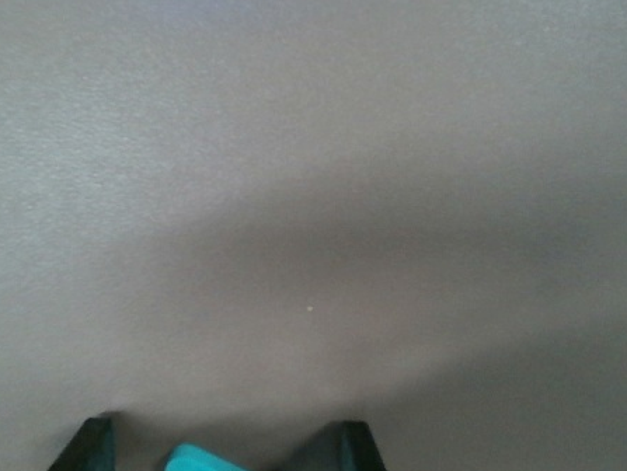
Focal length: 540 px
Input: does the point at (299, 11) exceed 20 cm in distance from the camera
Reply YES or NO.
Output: NO
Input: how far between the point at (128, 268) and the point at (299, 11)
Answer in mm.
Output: Roughly 84 mm in a straight line.
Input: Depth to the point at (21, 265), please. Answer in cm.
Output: Looks like 14.5 cm.
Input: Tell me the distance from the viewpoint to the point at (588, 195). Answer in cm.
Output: I'd say 15.4 cm.
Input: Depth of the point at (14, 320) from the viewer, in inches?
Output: It's 5.8 in away.
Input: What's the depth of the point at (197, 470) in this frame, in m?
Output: It's roughly 0.145 m from the lens.
